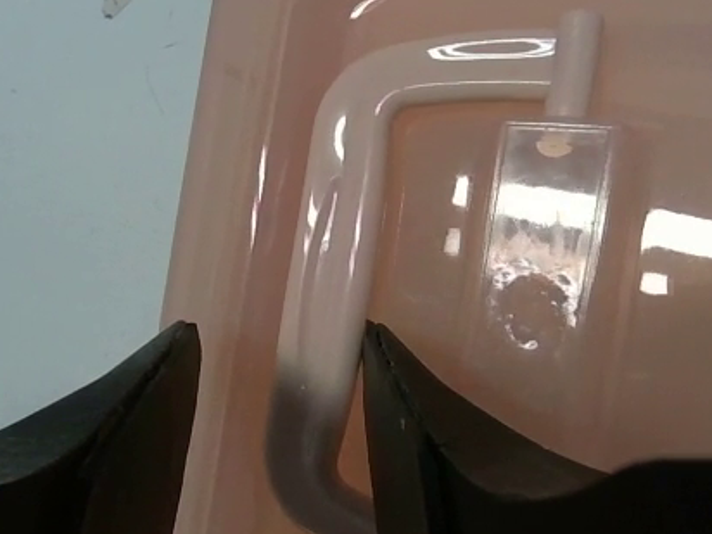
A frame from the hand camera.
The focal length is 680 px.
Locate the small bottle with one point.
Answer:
I don't see any small bottle in this image.
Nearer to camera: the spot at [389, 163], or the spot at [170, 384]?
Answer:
The spot at [170, 384]
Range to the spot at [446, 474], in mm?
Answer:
72 millimetres
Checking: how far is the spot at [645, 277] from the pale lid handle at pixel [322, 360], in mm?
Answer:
64 millimetres
